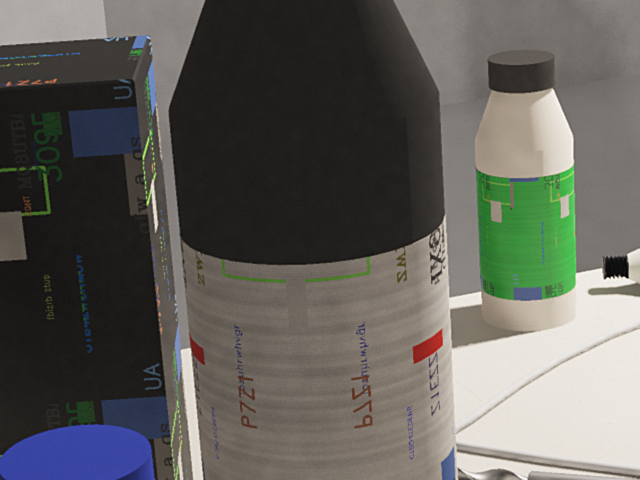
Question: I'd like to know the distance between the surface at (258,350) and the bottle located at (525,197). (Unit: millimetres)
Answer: about 340 mm

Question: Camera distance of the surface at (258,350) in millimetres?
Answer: about 495 mm

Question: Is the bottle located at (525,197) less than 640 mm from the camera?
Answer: no

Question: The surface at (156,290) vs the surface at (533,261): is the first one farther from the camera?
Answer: no

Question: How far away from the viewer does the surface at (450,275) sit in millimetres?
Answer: about 2975 mm

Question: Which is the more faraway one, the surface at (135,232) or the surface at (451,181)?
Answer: the surface at (451,181)

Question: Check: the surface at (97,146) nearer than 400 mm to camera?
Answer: no

